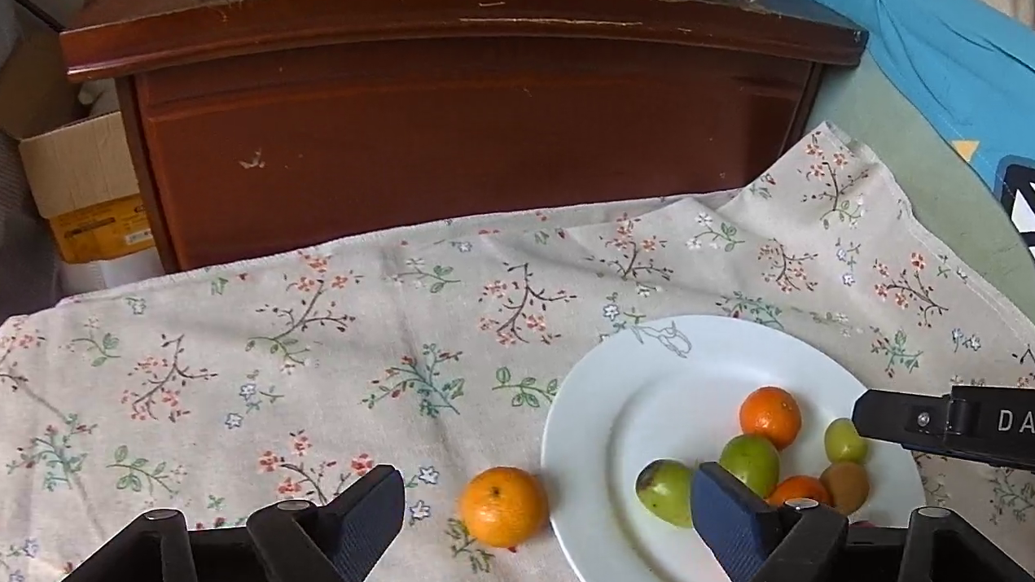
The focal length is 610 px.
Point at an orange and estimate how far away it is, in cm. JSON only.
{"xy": [500, 506], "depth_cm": 23.1}
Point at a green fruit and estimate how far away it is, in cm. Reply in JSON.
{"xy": [663, 484], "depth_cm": 24.9}
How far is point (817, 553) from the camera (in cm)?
8.1
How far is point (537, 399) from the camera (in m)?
0.303
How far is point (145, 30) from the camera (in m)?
0.211
